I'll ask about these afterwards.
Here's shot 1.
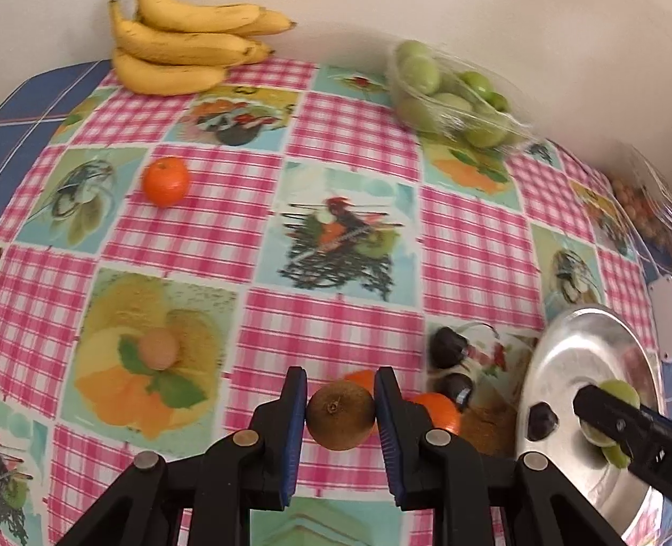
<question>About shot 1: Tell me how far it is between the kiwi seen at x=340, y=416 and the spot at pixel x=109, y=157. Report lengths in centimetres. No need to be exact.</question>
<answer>About 30 cm.</answer>
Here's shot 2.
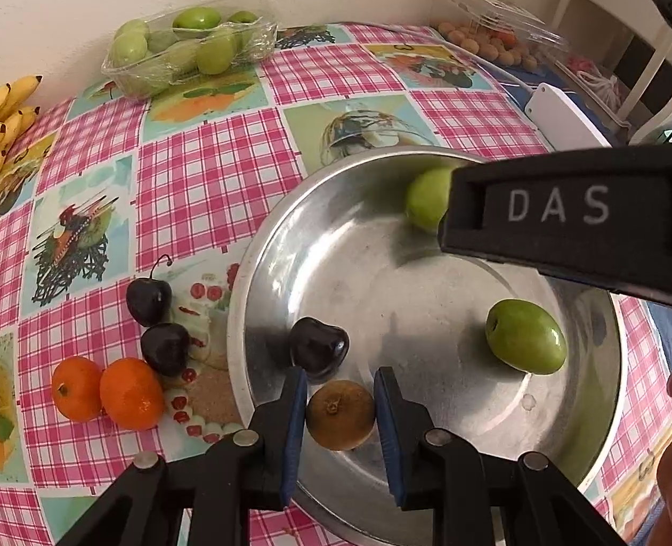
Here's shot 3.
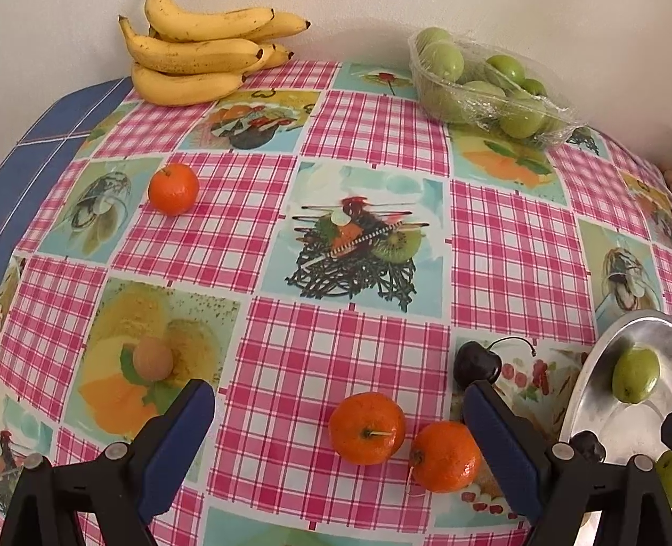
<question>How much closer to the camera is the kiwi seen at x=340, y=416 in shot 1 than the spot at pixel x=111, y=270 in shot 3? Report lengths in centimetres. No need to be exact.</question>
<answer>10 cm.</answer>
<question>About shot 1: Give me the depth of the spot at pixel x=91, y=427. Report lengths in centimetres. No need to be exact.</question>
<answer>About 15 cm.</answer>
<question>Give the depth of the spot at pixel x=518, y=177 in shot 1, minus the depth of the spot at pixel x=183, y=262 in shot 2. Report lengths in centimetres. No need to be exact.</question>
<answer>14 cm.</answer>
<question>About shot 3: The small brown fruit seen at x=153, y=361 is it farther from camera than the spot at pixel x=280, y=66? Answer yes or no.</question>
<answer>No.</answer>
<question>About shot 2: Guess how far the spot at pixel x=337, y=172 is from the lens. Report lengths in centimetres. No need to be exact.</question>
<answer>About 18 cm.</answer>
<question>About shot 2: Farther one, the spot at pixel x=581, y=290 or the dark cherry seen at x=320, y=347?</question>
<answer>The spot at pixel x=581, y=290.</answer>
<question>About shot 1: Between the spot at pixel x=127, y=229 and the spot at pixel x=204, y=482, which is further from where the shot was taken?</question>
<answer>The spot at pixel x=127, y=229.</answer>
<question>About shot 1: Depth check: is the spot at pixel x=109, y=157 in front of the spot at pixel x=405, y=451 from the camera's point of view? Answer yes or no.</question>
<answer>No.</answer>
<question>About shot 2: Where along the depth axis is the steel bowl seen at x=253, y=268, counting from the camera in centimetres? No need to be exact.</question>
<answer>About 15 cm.</answer>
